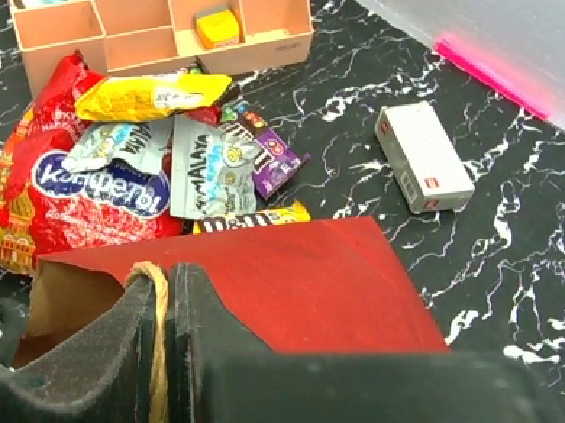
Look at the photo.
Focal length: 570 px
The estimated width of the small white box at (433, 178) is 6 centimeters.
